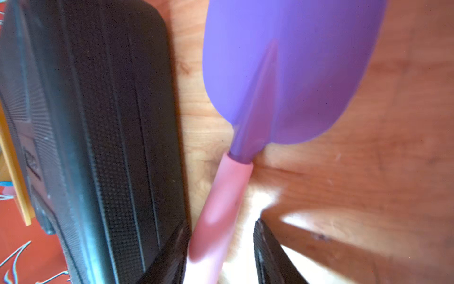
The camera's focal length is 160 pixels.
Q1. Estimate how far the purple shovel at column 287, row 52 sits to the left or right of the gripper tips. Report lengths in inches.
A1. right by 1

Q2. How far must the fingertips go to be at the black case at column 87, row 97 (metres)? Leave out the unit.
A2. 0.10

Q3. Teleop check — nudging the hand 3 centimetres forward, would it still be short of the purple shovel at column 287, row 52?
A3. no

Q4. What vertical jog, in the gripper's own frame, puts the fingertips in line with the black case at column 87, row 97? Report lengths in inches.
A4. up by 3

